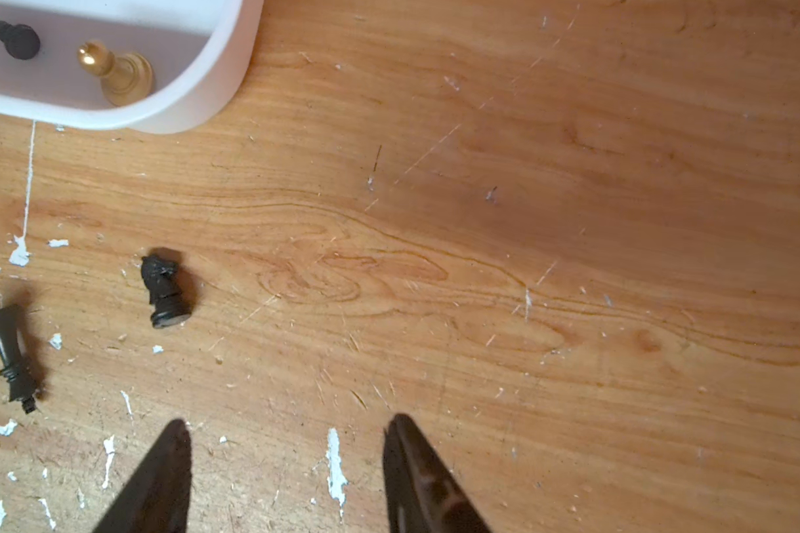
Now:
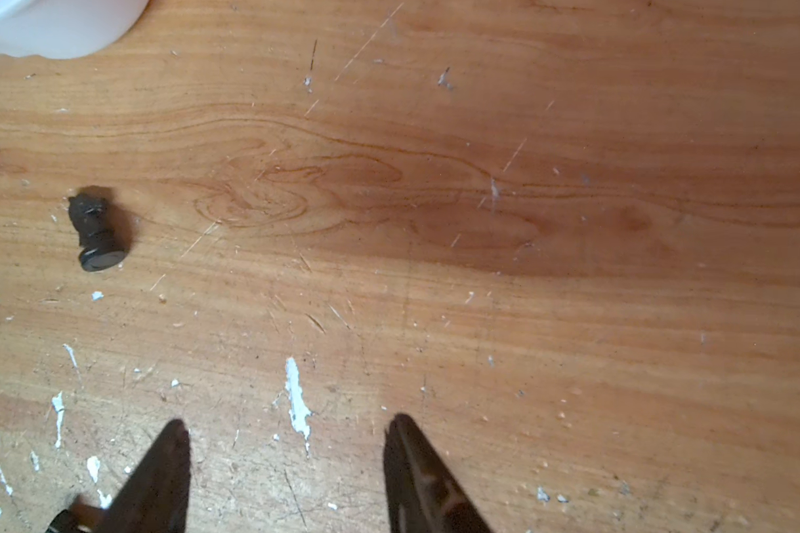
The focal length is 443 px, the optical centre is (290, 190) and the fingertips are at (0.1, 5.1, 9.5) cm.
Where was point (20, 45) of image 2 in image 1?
[127, 126]
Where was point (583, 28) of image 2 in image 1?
[614, 169]
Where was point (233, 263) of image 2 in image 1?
[287, 335]
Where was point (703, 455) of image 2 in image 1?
out of view
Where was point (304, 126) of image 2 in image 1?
[363, 220]
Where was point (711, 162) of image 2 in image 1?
[716, 300]
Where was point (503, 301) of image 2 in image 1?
[528, 399]
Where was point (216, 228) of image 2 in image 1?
[275, 301]
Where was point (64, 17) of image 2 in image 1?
[178, 114]
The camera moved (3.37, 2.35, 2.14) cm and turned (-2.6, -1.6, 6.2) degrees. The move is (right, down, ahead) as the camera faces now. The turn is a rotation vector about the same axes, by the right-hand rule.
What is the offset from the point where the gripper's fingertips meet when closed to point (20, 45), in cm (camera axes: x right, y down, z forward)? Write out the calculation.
In image 1: (127, 126)
Lens distortion: small
Corrected for the turn = (127, 126) rotated by (2.6, 1.6, -6.2) degrees = (133, 123)
Shift in x = 133 - 20 = 113 px
Pixels from centre = 133 - 290 = -157 px
Depth = (focal length * move right - pixels from centre * move ahead) / shift = (443 * 3.37 - (-157) * 2.14) / 113 = (1492.91 - (-335.98)) / 113 = 1828.89 / 113 = 16.2 cm
Right of the camera ≈ -9.9 cm
Down from the camera ≈ -4.9 cm
From the fingertips = (right, down, depth) - fingertips = (-9.9, -4.9, 16.2) - (0.1, 5.1, 9.5) = (-10.0, -10.0, 6.7) cm
Would the fingertips close on that exact spot? no
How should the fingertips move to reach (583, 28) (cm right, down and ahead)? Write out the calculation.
In image 1: (614, 169)
Lens distortion: small, but non-square pixels can throw off triangulation
Depth by eye ≈ 16.2 cm
Right of the camera ≈ 10.7 cm
Down from the camera ≈ -5.5 cm
From the fingertips = (right, down, depth) - fingertips = (10.7, -5.5, 16.2) - (0.1, 5.1, 9.5) = (10.6, -10.6, 6.7) cm
Would the fingertips close on that exact spot? no
